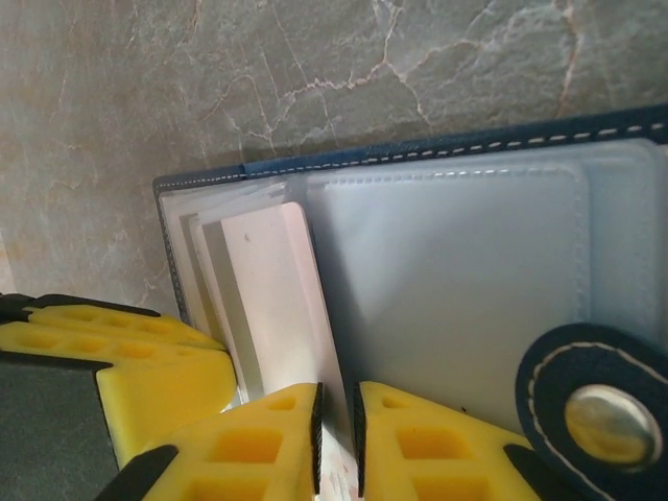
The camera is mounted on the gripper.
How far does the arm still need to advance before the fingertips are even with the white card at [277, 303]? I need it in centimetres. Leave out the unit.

1.8

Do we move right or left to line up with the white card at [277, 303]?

left

